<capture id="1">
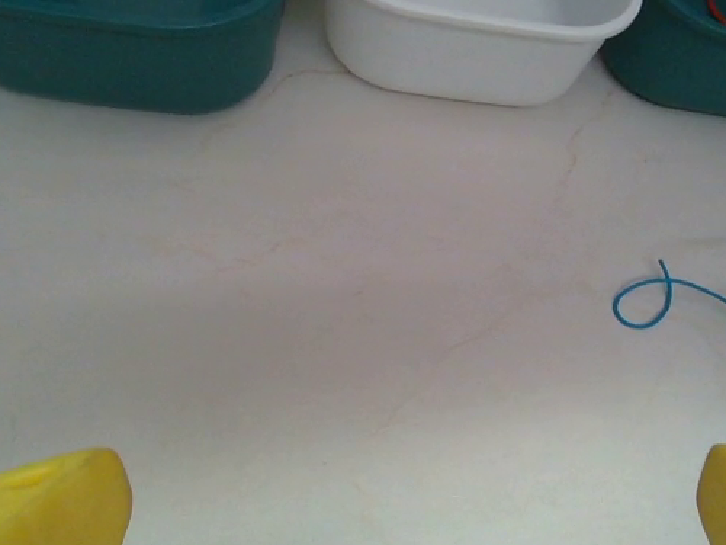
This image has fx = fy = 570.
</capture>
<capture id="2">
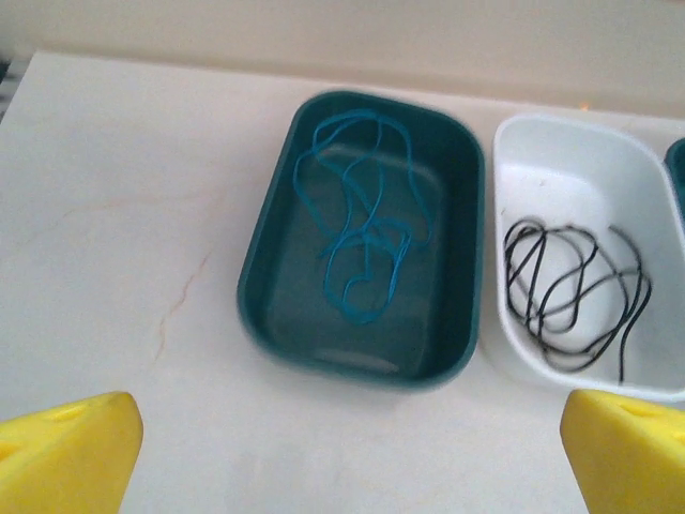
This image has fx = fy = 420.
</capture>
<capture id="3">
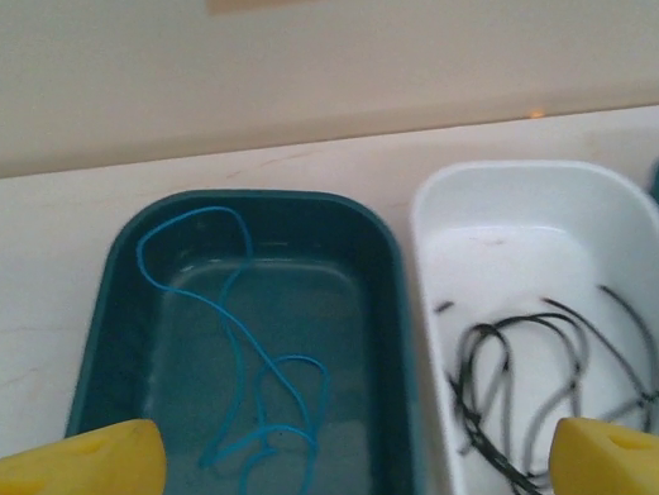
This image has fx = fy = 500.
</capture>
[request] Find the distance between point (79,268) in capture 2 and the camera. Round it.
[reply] 33 centimetres
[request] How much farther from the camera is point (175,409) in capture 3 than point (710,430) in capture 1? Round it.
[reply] 6 centimetres
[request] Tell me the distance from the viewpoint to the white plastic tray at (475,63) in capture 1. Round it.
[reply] 27 centimetres
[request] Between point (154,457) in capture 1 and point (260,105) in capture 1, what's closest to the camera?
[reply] Point (154,457) in capture 1
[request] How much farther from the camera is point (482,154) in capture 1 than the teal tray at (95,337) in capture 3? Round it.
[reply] 4 centimetres
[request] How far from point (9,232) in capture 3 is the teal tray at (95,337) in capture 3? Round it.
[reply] 16 centimetres
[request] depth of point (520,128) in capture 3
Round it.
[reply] 43 centimetres
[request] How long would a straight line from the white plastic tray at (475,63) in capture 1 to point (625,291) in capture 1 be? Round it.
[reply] 13 centimetres
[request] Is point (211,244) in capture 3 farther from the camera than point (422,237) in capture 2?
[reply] No
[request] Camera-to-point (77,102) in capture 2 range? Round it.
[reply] 40 centimetres
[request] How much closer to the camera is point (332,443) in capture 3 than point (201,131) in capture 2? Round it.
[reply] 12 centimetres
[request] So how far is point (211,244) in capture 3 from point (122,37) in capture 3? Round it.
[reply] 14 centimetres
